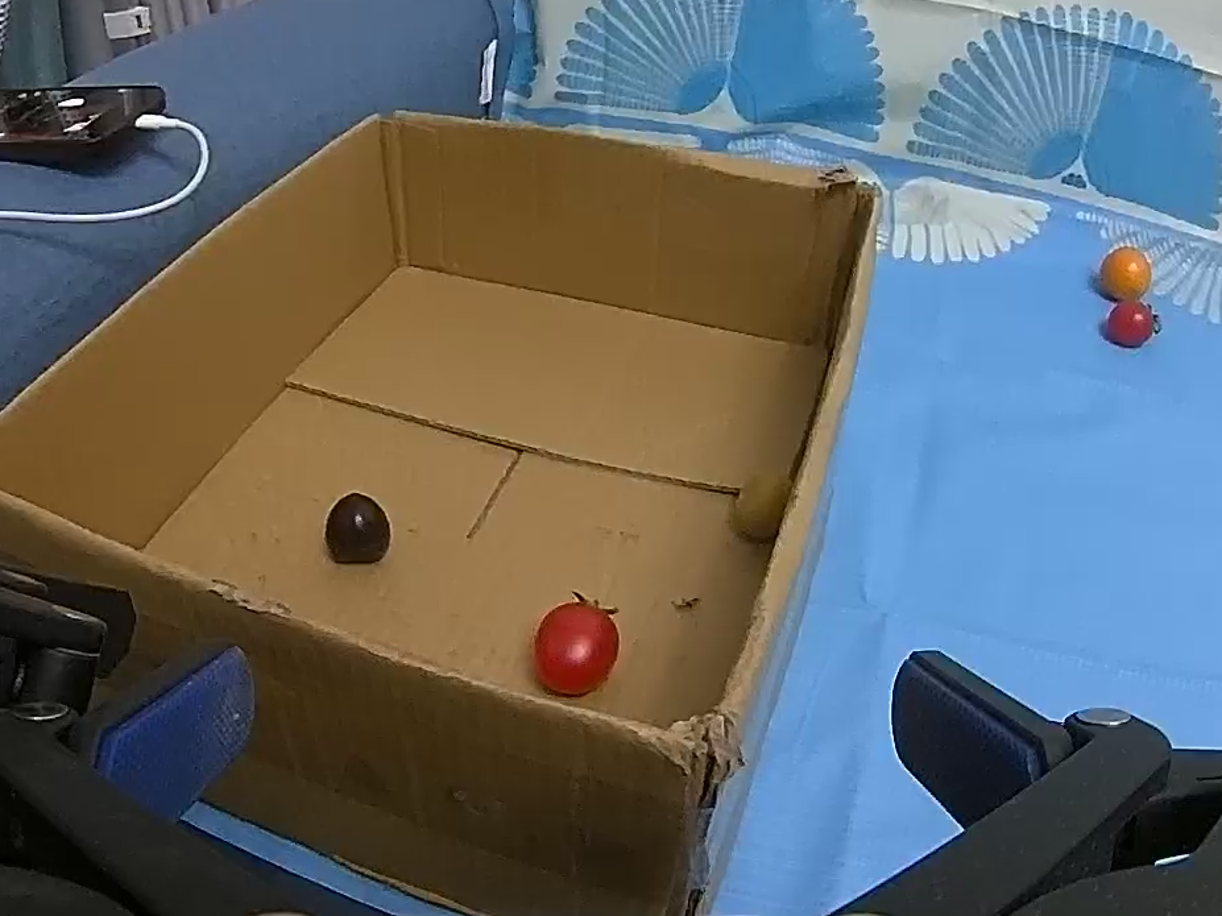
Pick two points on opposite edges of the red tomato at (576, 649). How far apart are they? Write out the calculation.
Actual span ≈ 3.2 cm
Endpoints: (535, 629), (614, 668)
Span in the image = √((614 - 535)² + (668 - 629)²) = 88 px
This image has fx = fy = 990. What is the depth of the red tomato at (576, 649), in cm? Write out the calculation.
Depth = focal length × actual span / span in the image = 990 × 3.2 / 88 = 36.0 cm
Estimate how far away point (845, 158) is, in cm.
75.6
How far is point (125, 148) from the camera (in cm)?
46.0
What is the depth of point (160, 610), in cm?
27.5
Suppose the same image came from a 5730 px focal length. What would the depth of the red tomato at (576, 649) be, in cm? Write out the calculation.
Depth = focal length × actual span / span in the image = 5730 × 3.2 / 88 = 208.4 cm
